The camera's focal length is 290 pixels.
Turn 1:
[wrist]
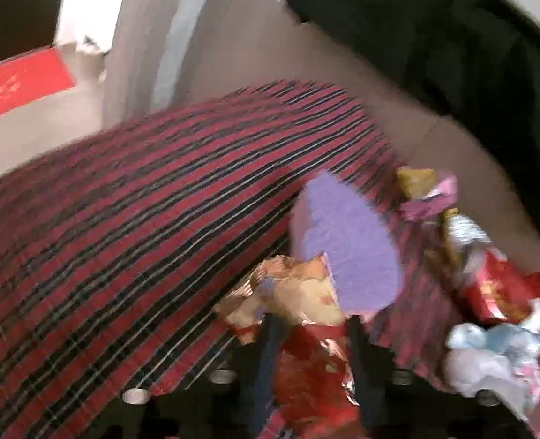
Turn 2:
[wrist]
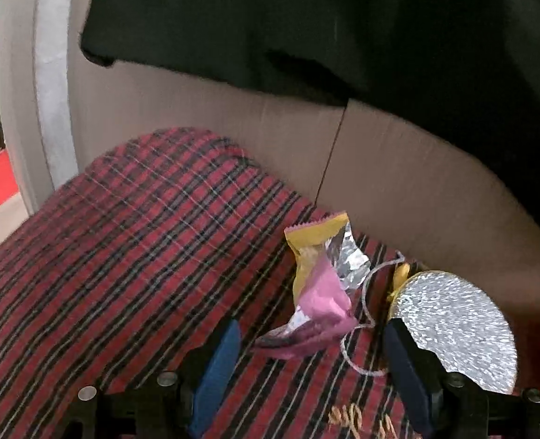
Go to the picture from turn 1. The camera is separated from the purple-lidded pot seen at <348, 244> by 161 millimetres.
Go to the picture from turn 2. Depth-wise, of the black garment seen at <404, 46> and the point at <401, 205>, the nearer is the black garment seen at <404, 46>.
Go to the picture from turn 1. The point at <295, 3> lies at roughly 301 millimetres from the camera.
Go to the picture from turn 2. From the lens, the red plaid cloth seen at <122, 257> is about 164 millimetres away.
